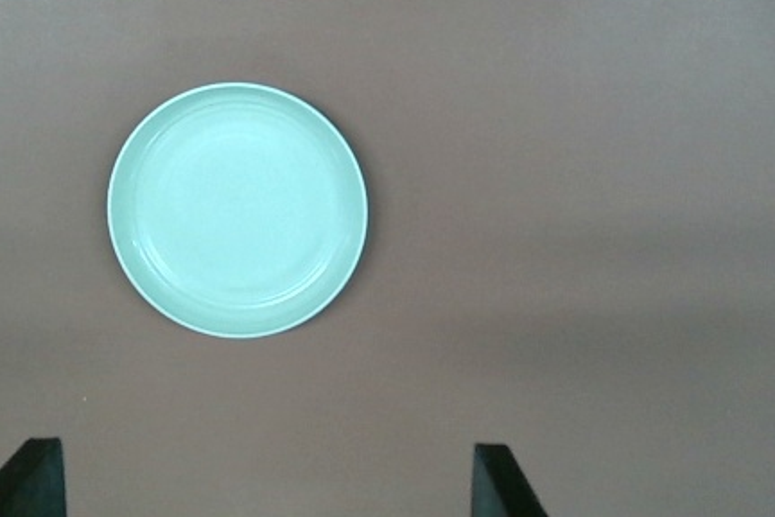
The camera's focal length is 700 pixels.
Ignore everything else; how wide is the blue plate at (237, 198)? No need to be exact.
20 cm
